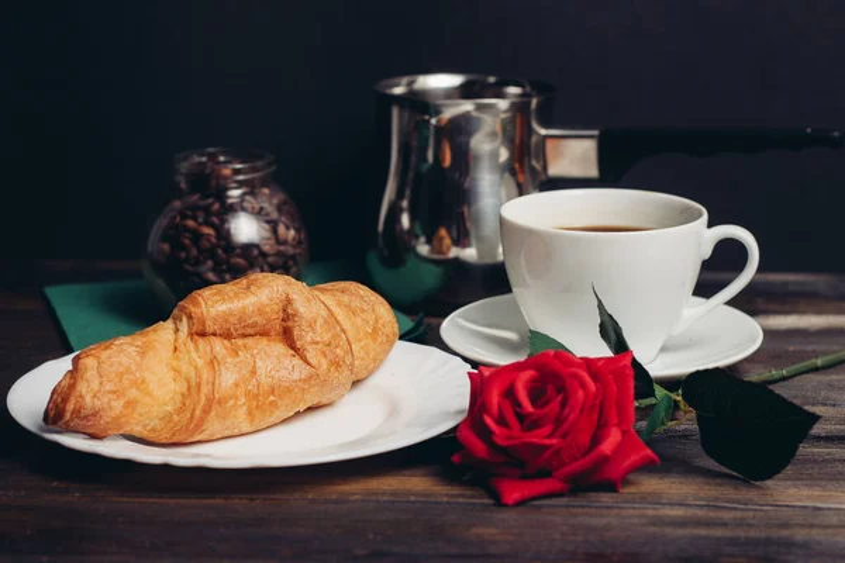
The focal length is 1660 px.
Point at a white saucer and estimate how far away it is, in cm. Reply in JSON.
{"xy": [675, 359], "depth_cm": 75.0}
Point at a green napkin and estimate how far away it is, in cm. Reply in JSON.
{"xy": [145, 310], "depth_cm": 85.8}
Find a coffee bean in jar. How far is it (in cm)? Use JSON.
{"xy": [224, 224], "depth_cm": 81.6}
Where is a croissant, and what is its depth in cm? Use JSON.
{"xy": [227, 361], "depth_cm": 66.7}
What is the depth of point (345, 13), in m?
0.938
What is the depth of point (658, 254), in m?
0.722
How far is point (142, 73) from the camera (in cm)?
95.4
